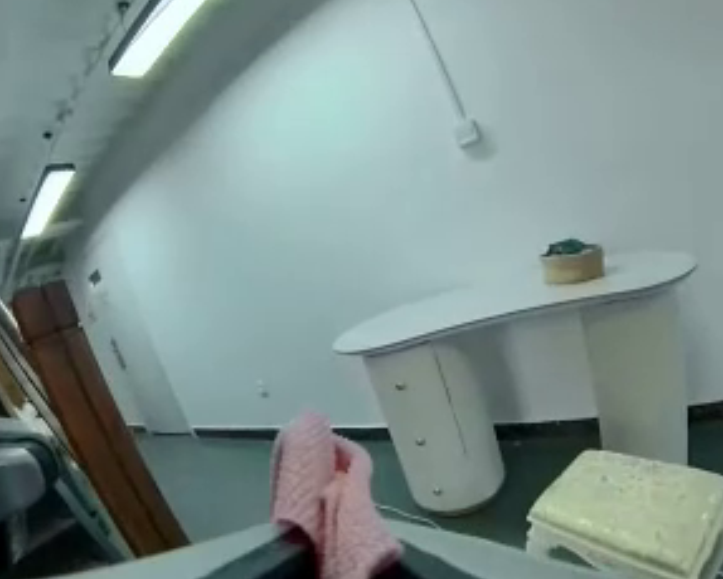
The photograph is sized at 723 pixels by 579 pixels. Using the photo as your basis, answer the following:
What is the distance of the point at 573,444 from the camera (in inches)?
56.59

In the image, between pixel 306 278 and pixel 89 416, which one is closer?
pixel 89 416

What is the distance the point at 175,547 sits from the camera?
0.964 metres

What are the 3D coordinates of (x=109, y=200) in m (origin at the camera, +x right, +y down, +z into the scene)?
(-2.133, -0.810, 2.830)

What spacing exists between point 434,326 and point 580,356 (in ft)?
2.423

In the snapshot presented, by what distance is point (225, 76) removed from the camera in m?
1.928

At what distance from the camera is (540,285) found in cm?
116.5

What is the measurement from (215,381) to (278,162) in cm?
171.9

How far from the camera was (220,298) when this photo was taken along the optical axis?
2.399 m

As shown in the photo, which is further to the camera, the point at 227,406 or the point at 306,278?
the point at 227,406

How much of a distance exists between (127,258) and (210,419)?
156.0 centimetres

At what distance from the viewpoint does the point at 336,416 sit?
2.167 m

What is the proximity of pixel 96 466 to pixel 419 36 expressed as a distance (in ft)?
6.313

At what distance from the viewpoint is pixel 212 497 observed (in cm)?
197.2

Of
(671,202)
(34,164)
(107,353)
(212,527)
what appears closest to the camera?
(671,202)

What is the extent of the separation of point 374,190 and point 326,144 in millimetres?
329

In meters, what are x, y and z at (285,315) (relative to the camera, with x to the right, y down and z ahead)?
(-0.436, 0.150, 2.146)

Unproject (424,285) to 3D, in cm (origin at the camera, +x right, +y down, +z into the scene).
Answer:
(28.3, -1.9, 169.2)

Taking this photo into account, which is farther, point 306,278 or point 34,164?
point 34,164

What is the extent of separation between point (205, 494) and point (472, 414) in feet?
5.809

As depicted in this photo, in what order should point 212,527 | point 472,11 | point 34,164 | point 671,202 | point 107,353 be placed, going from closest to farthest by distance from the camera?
point 671,202
point 472,11
point 212,527
point 34,164
point 107,353

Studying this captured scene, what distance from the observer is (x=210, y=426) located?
2933 mm

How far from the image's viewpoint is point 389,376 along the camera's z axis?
124.0cm
